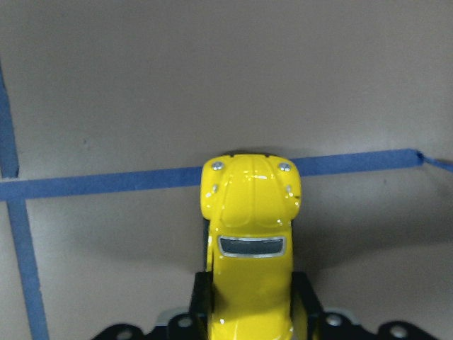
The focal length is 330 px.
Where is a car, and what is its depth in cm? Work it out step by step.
Pixel: (249, 234)
Opposite edges: (206, 246), (292, 246)
Size in the image = 292 − 206 = 86 px
Real size ≈ 3.9 cm
Depth = focal length × real size ÷ size in the image = 330 × 3.9 ÷ 86 = 15.0 cm
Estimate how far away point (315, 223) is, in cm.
17.9
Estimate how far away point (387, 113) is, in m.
0.171
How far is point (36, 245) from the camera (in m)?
0.180
